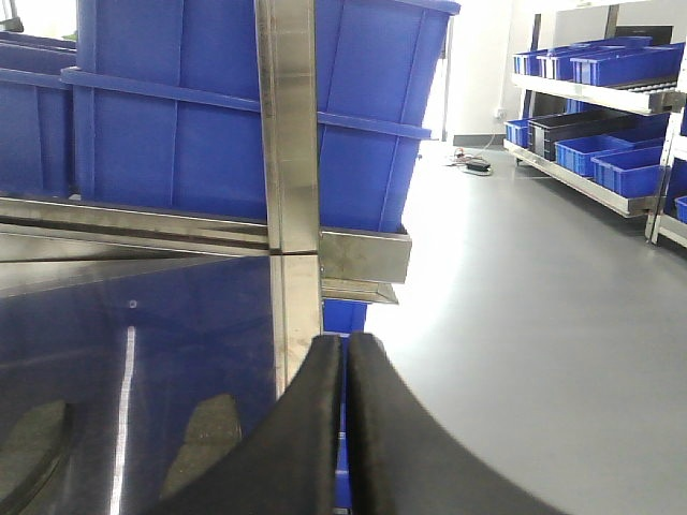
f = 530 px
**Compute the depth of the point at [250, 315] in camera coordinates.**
0.510 meters

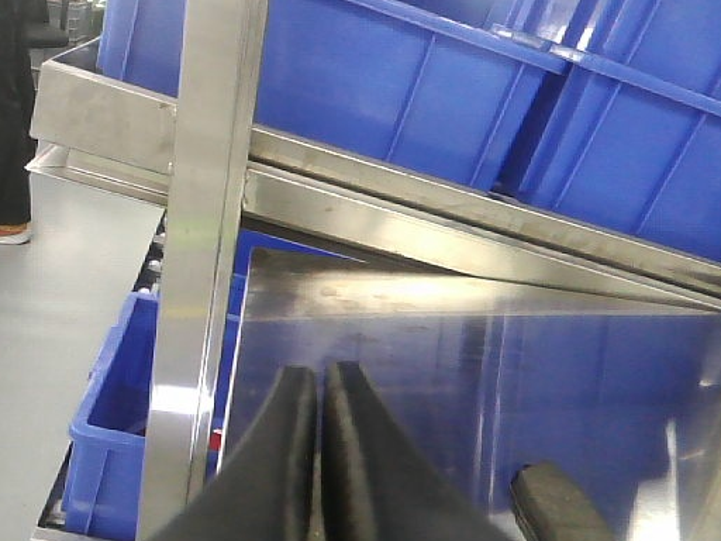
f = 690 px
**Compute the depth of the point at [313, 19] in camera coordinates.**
0.678 meters

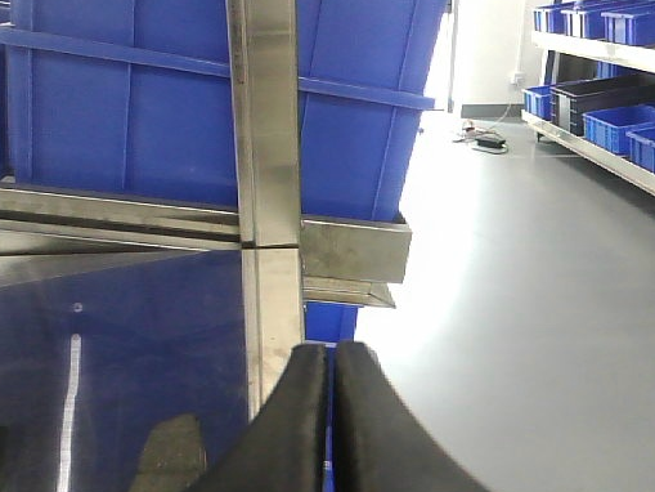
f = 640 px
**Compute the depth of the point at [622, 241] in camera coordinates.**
2.894 meters

